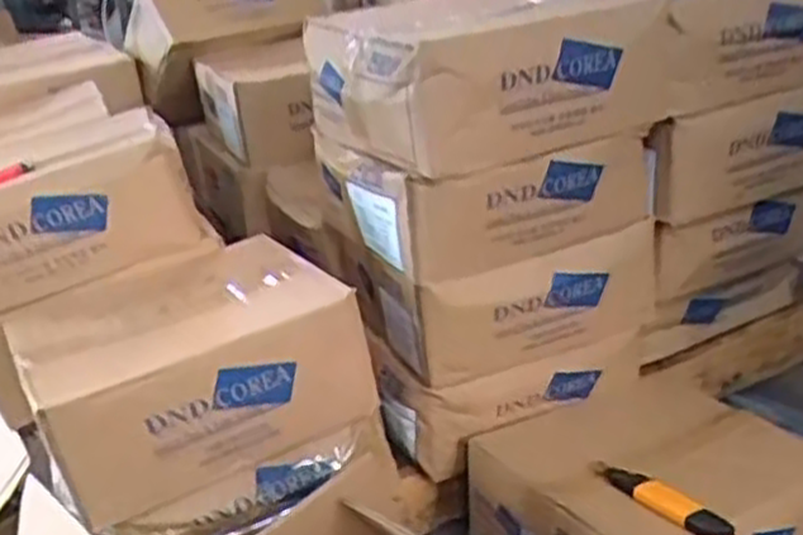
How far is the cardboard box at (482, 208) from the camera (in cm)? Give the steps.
Endpoints: (325, 208), (649, 210)
Actual size ≈ 40.1 cm
Apparent size = √((649 - 325)² + (210 - 208)²) = 324 px
Focal length ≈ 920 px
Depth = focal length × actual size / apparent size = 920 × 40.1 / 324 = 113.9 cm
